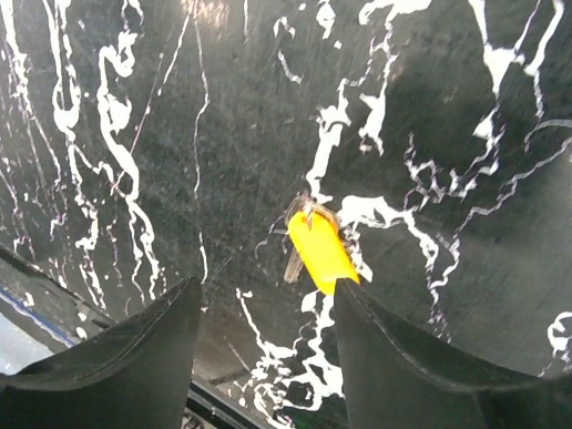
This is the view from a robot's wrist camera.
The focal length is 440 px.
Guess how far the spot at pixel 256,198 is from the lens. Give it in cm. Answer in JSON.
Answer:
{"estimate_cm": 20.6}
Guess how far the spot at pixel 330,421 is from the lens. Give it in cm. Answer in JSON.
Answer:
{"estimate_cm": 27.2}
Guess how far the spot at pixel 272,421 is from the lens. Give it in cm. Answer in JSON.
Answer:
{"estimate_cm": 31.1}
Guess how far the spot at pixel 452,10 is from the lens. Give it in cm. Answer in JSON.
Answer:
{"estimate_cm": 12.9}
